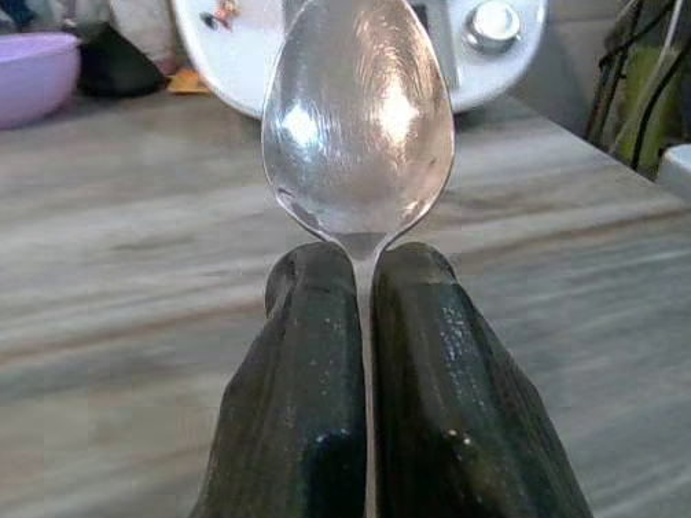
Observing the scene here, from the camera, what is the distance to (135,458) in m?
0.176

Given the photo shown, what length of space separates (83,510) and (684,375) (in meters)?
0.202

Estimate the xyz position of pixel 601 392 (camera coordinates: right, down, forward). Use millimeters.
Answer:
(87, 45, 197)

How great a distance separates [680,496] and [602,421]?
0.029m

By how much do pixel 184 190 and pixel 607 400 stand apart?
26.6 centimetres

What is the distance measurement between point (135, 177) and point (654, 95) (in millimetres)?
570

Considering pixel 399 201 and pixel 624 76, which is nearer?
pixel 399 201

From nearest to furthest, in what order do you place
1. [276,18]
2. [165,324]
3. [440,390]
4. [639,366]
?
1. [440,390]
2. [639,366]
3. [165,324]
4. [276,18]

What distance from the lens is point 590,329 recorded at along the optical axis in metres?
0.226

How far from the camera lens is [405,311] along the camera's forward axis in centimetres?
7.5

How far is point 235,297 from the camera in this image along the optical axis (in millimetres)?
251

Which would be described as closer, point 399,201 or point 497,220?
point 399,201

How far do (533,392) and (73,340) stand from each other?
8.20 inches

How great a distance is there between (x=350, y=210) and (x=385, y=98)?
0.084 feet

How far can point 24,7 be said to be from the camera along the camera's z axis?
1.850ft

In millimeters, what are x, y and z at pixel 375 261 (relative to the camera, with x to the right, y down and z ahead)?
(6, 0, 110)

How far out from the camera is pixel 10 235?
1.016 ft

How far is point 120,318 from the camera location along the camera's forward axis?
239 millimetres

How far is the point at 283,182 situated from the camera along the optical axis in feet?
0.387

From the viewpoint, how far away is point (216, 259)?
0.917ft

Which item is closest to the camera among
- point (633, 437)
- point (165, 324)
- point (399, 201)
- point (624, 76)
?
point (399, 201)

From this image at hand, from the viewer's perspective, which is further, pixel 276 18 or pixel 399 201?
pixel 276 18

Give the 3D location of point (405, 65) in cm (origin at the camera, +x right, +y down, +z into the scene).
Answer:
(1.3, -4.2, 12.1)
